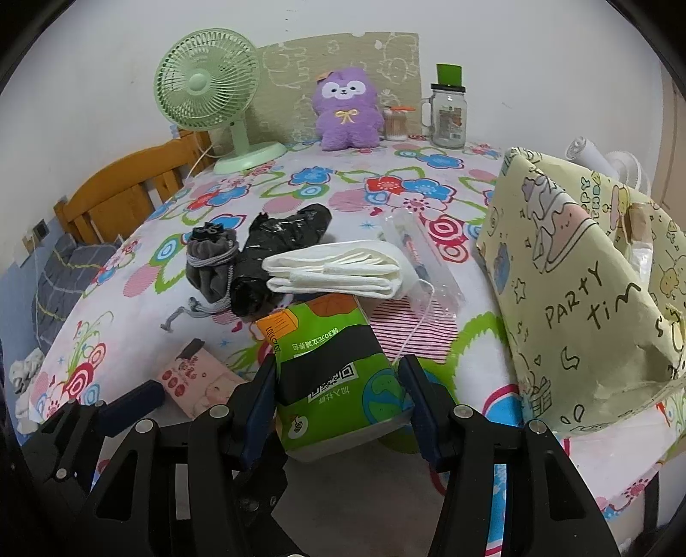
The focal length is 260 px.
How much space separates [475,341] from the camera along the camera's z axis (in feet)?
0.49

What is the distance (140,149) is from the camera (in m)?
0.56

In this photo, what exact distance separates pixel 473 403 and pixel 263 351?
0.13 meters

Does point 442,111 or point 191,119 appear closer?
point 191,119

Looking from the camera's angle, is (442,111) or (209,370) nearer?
(209,370)

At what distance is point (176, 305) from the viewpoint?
204mm

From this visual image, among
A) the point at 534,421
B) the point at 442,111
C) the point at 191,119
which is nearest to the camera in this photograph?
the point at 534,421

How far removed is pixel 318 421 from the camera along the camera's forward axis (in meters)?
0.09

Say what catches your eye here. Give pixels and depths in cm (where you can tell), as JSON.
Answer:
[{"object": "green desk fan", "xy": [210, 94], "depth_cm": 32.0}, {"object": "glass jar mug", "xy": [448, 115]}, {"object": "folded white cloth", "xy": [338, 274], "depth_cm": 12.8}, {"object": "yellow gift bag", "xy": [588, 300]}, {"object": "green tissue pack", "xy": [332, 377], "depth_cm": 10.0}, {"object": "clear plastic sleeve", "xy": [422, 256]}]

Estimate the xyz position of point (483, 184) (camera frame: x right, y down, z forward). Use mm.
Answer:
(202, -155, 313)

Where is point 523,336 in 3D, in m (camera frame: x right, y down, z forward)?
(0.097, 0.022, 0.114)

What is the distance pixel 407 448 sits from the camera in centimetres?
11.1

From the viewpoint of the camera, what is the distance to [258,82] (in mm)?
343

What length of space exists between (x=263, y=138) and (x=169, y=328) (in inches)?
23.39

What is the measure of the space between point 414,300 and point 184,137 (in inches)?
28.37

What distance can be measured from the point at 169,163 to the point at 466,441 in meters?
0.85

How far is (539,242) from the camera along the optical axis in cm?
9.8

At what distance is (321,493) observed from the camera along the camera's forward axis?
3.89 inches
